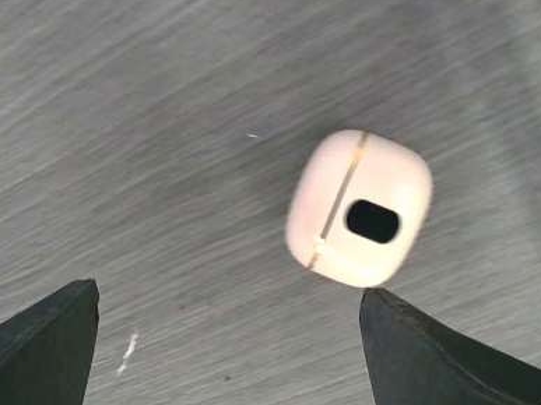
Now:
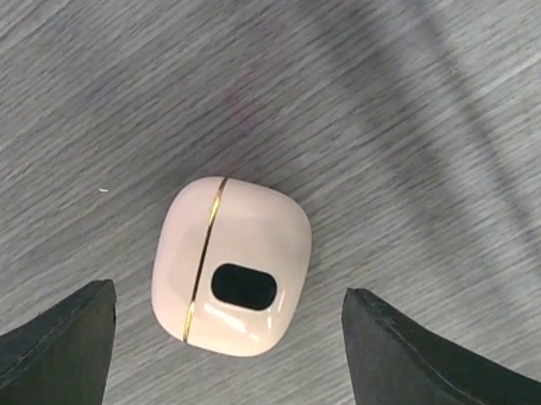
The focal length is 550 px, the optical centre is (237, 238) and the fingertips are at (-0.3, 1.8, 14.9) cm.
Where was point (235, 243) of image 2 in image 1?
[367, 190]
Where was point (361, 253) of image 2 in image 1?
[469, 213]
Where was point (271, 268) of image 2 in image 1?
[398, 211]
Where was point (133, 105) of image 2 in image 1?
[291, 66]
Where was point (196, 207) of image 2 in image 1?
[334, 156]
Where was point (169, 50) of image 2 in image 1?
[330, 24]
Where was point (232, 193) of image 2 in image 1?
[369, 147]
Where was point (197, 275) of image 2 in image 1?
[329, 215]
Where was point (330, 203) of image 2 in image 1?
[450, 165]
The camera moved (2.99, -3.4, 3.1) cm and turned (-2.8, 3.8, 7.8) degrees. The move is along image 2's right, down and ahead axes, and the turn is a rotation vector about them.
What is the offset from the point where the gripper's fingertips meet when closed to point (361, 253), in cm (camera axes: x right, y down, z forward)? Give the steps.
Match in image 1: (469, 213)
Lens distortion: small
With the camera's turn undone = (469, 213) rotated by (2.8, -3.8, -7.8) degrees = (421, 159)
Shift in y = 159 - 253 = -94 px
Pixels from centre = 159 - 238 = -79 px
Depth = (focal length * move down - pixels from centre * move ahead) / shift = (550 * (-3.4) - (-79) * 3.1) / (-94) = (-1870 - (-244.9)) / (-94) = -1625.1 / (-94) = 17.3 cm
Right of the camera = (x - centre x) * depth / focal length = (361 - 237) * 17.3 / 550 = 3.9 cm
Down from the camera = (y - centre y) * depth / focal length = (253 - 238) * 17.3 / 550 = 0.5 cm
From the fingertips = (right, down, depth) - fingertips = (3.9, 0.5, 17.3) - (-0.3, 1.8, 14.9) = (4.2, -1.3, 2.4) cm
Is that point where the fingertips would close? no
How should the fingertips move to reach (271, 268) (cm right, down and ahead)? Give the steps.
Match in image 1: (398, 211)
Lens distortion: small
With the camera's turn undone = (398, 211) rotated by (2.8, -3.8, -7.8) degrees = (353, 166)
Shift in y = 166 - 268 = -102 px
Pixels from centre = 166 - 238 = -72 px
Depth = (focal length * move down - pixels from centre * move ahead) / shift = (550 * (-3.4) - (-72) * 3.1) / (-102) = (-1870 - (-223.2)) / (-102) = -1646.8 / (-102) = 16.1 cm
Right of the camera = (x - centre x) * depth / focal length = (271 - 237) * 16.1 / 550 = 1.0 cm
Down from the camera = (y - centre y) * depth / focal length = (268 - 238) * 16.1 / 550 = 0.9 cm
From the fingertips = (right, down, depth) - fingertips = (1.0, 0.9, 16.1) - (-0.3, 1.8, 14.9) = (1.3, -0.9, 1.2) cm
Is that point where the fingertips would close? no
